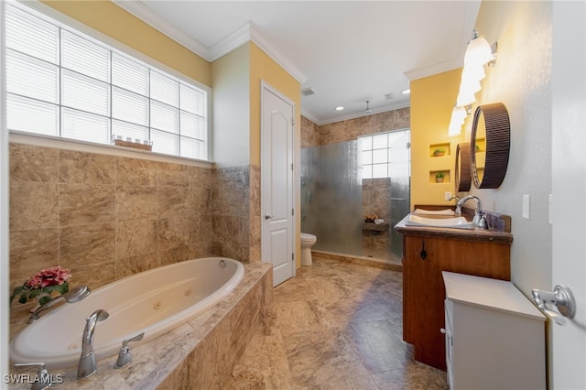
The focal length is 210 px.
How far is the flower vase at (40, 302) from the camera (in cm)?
124.6
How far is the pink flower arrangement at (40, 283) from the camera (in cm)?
119.2
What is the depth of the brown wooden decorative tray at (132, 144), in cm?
180.9
